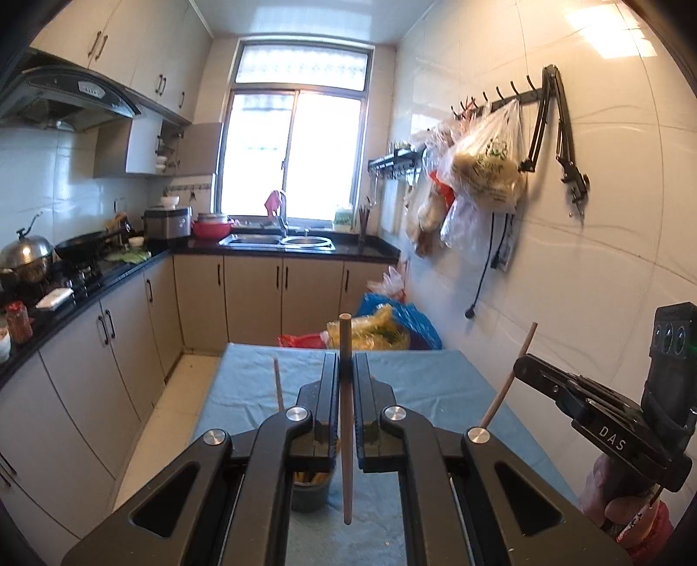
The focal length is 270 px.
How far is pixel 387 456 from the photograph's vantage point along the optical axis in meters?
0.07

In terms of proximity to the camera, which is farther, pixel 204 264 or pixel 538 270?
pixel 204 264

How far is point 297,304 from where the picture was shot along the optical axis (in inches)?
65.40

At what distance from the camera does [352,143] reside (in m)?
1.95

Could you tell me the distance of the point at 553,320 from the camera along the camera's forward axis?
53.8 cm

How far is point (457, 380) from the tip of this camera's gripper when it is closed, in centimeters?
63.7

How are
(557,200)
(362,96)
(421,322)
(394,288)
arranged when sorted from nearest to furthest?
(557,200) → (421,322) → (394,288) → (362,96)

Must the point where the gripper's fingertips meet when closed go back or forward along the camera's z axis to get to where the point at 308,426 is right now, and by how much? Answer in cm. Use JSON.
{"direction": "back", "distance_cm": 5.5}

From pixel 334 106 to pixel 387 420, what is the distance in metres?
2.35

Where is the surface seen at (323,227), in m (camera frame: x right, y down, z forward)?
(-0.184, -0.518, 2.133)

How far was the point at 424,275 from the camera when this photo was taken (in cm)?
130.6

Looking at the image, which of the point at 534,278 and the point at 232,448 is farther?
the point at 534,278

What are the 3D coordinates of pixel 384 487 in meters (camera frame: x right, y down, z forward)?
(0.063, 0.320, 0.349)

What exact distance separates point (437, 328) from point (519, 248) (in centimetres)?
56.4

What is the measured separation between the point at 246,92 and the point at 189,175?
0.85 meters

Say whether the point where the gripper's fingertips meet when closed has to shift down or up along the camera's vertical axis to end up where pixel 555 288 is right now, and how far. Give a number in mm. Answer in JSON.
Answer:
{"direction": "up", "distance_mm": 44}

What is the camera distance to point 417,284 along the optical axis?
4.503 feet

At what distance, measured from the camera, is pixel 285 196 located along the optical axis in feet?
6.02

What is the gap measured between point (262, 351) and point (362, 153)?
5.856 feet

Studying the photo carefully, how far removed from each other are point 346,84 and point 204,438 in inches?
98.73

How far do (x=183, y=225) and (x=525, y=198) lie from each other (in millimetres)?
1701

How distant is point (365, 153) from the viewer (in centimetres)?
191.0

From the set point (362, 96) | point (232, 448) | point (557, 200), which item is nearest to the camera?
point (232, 448)

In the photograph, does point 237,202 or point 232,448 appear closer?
point 232,448

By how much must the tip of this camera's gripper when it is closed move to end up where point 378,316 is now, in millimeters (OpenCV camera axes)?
(135, 69, 964)

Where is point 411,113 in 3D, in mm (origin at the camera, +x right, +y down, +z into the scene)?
(428, -1160, 1424)

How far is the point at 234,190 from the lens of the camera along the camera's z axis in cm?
195.8
